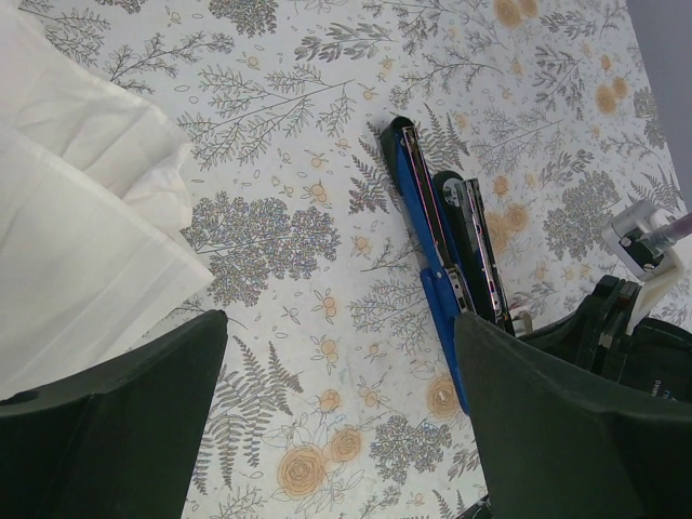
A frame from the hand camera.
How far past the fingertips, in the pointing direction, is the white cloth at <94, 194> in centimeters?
11.2
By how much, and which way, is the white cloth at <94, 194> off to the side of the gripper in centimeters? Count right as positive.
-14.8
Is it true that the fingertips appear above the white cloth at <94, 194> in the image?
no
